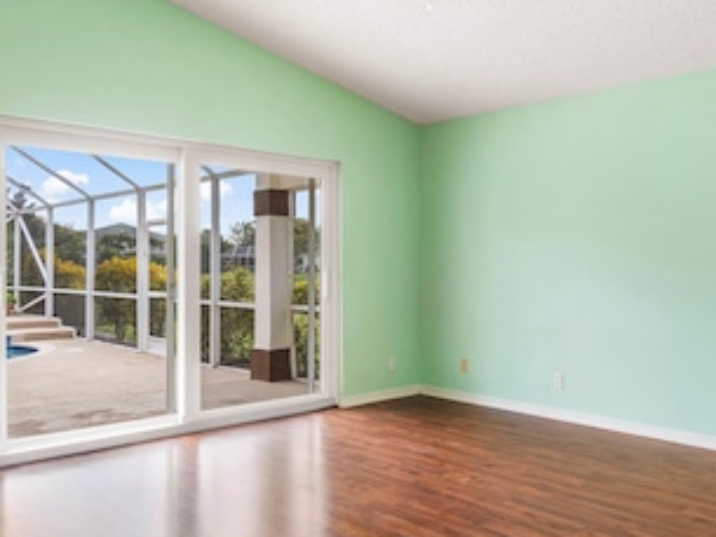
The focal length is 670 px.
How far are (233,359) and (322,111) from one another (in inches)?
91.7

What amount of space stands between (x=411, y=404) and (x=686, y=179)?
3073mm

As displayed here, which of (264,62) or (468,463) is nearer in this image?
(468,463)

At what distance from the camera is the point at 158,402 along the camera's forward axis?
5828mm

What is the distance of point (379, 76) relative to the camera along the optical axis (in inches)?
220

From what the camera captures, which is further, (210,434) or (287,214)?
(287,214)

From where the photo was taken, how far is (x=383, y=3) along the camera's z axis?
441 cm

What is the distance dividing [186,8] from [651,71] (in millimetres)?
3416

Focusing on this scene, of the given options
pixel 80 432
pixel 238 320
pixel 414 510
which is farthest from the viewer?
pixel 238 320

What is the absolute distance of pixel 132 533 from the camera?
3372 mm

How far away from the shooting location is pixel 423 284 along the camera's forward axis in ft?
21.5

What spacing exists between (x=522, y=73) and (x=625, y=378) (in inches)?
96.4

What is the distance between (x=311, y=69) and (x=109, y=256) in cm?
220

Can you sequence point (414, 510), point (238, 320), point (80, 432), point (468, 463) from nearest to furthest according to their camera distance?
point (414, 510) < point (468, 463) < point (80, 432) < point (238, 320)

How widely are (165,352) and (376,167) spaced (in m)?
2.42

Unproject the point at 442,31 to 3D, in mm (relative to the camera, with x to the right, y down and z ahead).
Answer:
(612, -1648, 4615)

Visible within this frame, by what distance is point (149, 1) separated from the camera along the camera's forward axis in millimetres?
5084

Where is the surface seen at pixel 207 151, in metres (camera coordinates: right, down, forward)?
(-1.10, -0.90, 5.40)

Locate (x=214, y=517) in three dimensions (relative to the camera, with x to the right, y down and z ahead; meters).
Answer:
(-0.69, 1.25, 3.50)

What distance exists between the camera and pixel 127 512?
366cm

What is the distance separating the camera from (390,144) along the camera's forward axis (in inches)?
250

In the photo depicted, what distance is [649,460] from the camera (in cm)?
404

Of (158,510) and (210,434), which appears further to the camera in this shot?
(210,434)
